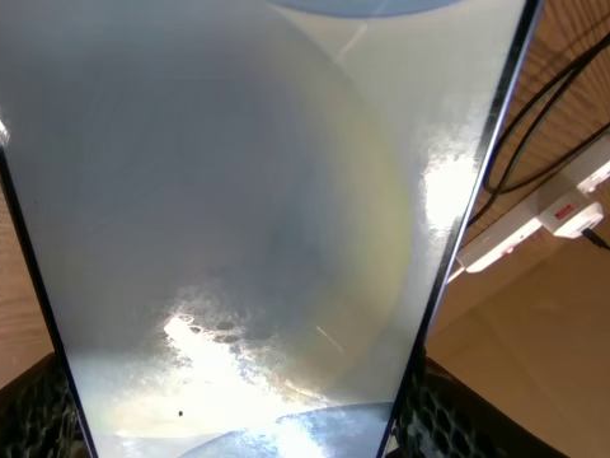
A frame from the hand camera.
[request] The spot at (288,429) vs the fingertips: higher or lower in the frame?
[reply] lower
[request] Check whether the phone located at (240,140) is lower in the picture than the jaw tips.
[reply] no
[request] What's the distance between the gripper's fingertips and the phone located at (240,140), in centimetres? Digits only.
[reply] 5.7
